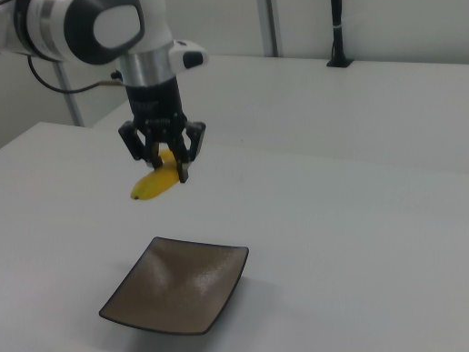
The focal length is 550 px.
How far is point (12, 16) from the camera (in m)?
0.690
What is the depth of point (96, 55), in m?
0.671
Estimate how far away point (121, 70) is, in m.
0.767
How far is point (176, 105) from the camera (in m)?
0.818
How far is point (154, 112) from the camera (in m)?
0.798
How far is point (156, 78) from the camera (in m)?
0.769
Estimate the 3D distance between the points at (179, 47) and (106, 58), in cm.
13.0
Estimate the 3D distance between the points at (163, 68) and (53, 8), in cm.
16.6
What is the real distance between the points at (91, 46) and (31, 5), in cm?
9.8
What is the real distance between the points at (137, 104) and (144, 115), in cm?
1.9
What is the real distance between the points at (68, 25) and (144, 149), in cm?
28.1
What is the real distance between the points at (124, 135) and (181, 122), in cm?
10.1
